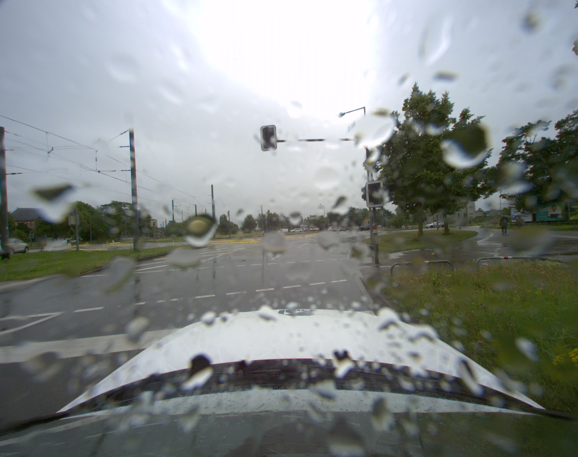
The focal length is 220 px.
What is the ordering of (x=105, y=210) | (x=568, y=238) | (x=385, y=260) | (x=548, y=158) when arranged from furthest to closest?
(x=105, y=210)
(x=548, y=158)
(x=568, y=238)
(x=385, y=260)

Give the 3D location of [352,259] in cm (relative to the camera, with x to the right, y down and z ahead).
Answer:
(269, 144, 981)

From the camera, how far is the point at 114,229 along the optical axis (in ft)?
250

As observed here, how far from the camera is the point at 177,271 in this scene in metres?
8.19

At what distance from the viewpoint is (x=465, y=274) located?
15.7 feet

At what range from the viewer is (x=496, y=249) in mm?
9968

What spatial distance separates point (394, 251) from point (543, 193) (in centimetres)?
3824

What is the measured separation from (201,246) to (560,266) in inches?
718

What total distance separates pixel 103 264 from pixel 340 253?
11094 mm

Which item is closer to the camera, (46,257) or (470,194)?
(46,257)

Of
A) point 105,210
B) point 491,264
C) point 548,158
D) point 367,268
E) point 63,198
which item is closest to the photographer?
point 491,264

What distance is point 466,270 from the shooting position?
5.09 meters

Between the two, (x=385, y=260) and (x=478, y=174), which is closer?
(x=385, y=260)

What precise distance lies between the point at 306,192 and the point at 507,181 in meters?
35.2

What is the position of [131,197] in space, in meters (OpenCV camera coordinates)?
(-10.82, -1.98, 14.49)

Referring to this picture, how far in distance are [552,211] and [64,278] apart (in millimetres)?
52657

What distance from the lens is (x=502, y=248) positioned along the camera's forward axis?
402 inches

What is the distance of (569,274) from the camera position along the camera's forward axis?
4178mm

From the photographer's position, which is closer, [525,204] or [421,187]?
[421,187]

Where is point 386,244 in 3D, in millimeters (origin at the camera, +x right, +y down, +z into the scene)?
(6520, 1176, 15169)

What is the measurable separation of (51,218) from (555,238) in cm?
8232

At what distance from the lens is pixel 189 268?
327 inches

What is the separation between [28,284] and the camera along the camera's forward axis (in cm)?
646
